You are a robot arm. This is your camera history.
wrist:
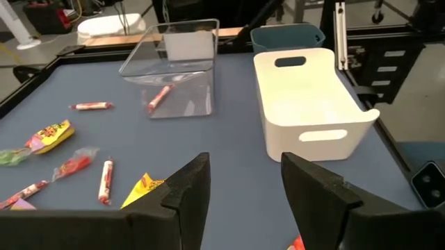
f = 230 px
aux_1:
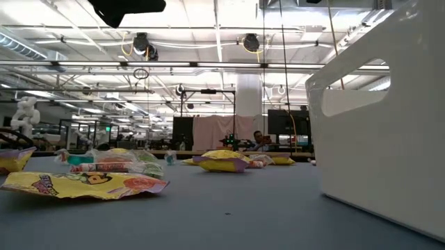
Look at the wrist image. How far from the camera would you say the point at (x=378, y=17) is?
about 2743 mm
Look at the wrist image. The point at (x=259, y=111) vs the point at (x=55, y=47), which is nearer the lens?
the point at (x=259, y=111)
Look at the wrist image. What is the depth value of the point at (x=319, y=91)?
about 415 mm
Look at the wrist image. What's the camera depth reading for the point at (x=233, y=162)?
about 335 mm
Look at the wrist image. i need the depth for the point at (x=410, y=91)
about 1689 mm
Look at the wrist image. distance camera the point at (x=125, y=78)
about 344 mm
